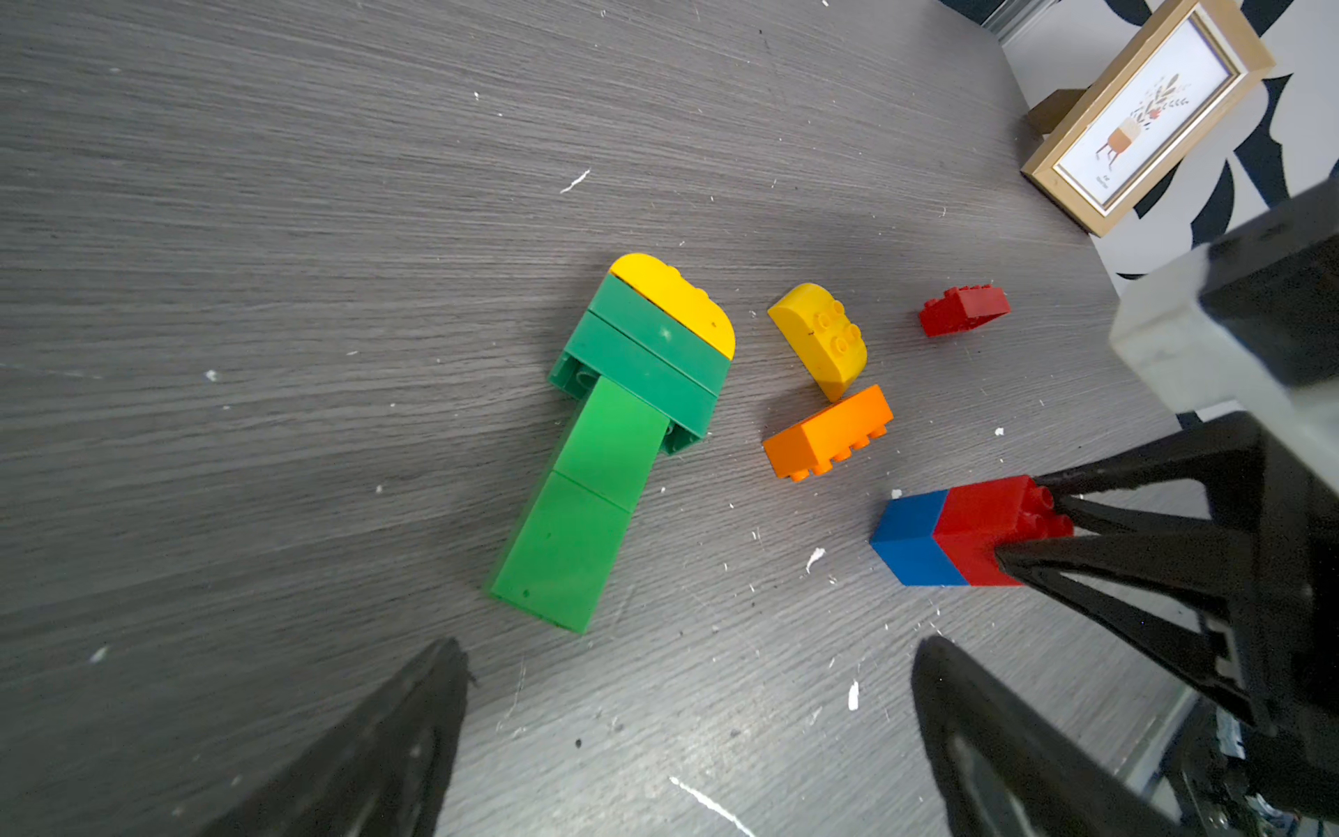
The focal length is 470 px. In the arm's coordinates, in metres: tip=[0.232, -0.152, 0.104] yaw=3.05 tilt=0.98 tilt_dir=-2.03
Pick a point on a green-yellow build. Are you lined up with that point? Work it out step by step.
Green-yellow build: at (616, 433)
Going straight down, the gripper lands at: (564, 648)
Offset right in the image ≈ 0.002 m
Offset up in the image ≈ 0.065 m
Image right, in the arm's axes = (cos(yaw), sin(yaw)) = (cos(3.05), sin(3.05)) = (-0.996, 0.091)
Image up, in the arm's axes = (-sin(yaw), cos(yaw)) = (-0.091, -0.996)
Move = offset right · image right + offset up · image up = 0.002 · (-0.996, 0.091) + 0.065 · (-0.091, -0.996) = (-0.008, -0.065) m
Target = tip + move = (0.232, -0.152) + (-0.008, -0.065) = (0.224, -0.217) m
Length of the move = √((-0.008)² + (-0.065)²) = 0.065 m
Lined up (within 0.02 m)? 0.065 ≥ 0.02, so no
